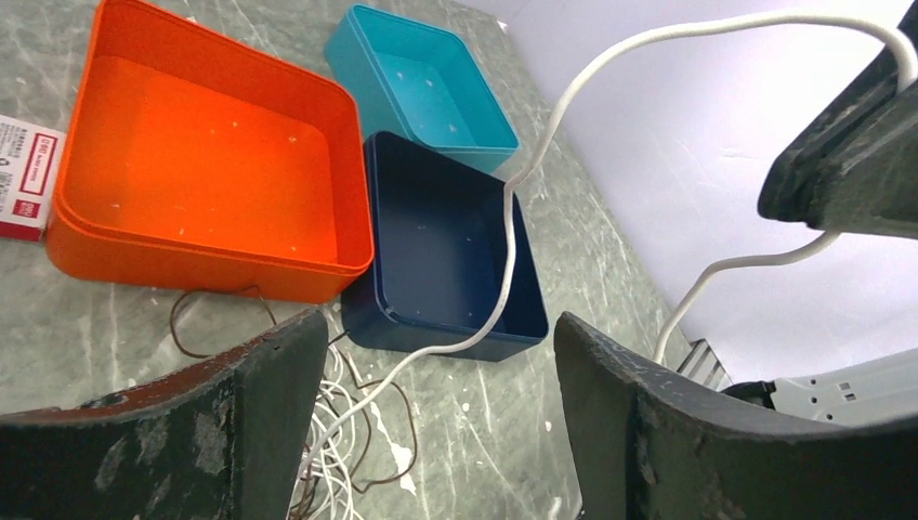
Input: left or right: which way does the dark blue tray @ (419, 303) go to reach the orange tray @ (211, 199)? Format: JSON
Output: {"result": "left"}
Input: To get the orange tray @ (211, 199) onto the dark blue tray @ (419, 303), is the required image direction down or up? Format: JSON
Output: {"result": "down"}
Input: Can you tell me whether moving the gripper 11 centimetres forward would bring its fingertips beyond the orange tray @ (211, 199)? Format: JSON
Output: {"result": false}
